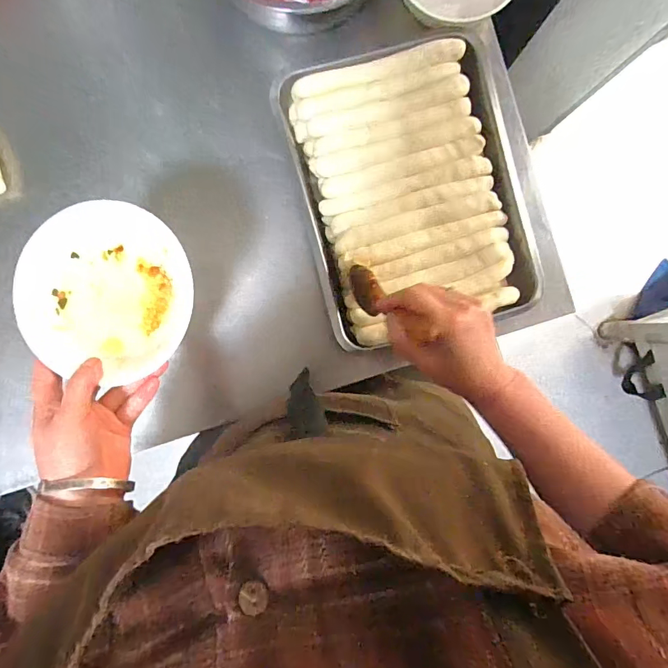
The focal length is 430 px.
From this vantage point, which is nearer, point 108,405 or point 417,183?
point 108,405

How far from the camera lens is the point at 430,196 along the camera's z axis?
0.501 m

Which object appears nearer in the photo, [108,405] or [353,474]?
[353,474]

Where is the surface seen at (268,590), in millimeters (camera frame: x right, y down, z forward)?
(-25, 100, 167)

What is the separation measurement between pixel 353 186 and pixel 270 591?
435 millimetres

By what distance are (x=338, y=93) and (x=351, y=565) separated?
496 millimetres

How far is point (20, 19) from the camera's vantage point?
64.8 cm

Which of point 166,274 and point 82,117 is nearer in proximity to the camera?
point 166,274

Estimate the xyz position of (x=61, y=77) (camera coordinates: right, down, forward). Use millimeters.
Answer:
(-446, -420, 704)

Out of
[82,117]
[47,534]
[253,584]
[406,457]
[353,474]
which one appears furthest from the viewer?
[82,117]

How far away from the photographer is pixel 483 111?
0.507m

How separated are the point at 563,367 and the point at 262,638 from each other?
1438 millimetres

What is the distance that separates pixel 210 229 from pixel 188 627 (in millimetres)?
451

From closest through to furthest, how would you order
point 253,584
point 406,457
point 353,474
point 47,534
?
point 253,584, point 353,474, point 406,457, point 47,534

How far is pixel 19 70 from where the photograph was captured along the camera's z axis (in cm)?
68.4

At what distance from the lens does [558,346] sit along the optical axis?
1.391 m

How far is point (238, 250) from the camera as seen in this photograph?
1.798ft

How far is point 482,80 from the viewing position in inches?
19.63

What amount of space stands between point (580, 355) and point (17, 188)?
1.456m

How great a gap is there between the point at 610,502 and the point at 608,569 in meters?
0.178

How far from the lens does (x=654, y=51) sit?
1768 mm

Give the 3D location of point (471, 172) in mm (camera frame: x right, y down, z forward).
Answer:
(162, -190, 508)

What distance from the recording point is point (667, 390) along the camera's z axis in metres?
1.139
